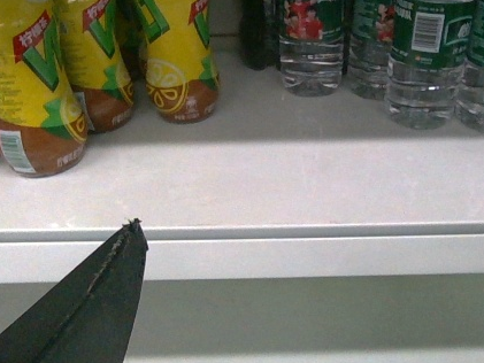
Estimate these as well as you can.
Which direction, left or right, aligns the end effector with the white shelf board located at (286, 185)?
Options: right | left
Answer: left
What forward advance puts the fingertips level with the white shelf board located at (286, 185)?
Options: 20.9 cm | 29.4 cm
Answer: 20.9 cm
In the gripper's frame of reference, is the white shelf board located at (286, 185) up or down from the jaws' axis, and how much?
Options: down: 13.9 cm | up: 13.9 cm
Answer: down: 13.9 cm
